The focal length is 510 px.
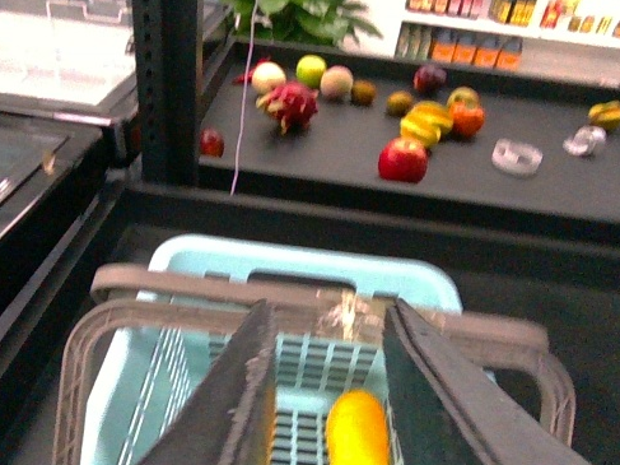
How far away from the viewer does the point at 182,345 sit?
21.34 inches

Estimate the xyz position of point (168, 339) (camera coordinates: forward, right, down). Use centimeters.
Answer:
(48.9, -13.8, 10.4)

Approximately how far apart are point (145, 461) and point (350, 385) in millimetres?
533

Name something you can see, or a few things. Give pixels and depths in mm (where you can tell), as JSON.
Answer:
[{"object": "mango", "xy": [357, 445], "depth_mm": 503}, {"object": "basket", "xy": [290, 269]}]

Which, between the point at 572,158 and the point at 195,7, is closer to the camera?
the point at 195,7

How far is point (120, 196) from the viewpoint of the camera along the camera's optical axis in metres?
0.78

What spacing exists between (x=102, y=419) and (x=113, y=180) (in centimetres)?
55.6

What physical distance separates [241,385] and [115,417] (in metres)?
0.32

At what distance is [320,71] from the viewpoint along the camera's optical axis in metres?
1.39

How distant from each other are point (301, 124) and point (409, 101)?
0.34 metres

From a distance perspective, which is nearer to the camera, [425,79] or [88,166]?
[88,166]

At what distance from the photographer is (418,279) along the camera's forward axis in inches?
20.31

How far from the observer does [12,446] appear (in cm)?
49.1

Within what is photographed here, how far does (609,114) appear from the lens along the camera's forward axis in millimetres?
1411

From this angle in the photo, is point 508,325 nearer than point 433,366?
No

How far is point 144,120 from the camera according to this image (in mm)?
762

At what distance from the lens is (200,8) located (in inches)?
27.95

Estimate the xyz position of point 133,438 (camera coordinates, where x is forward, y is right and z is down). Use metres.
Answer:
(0.389, -0.137, 0.160)
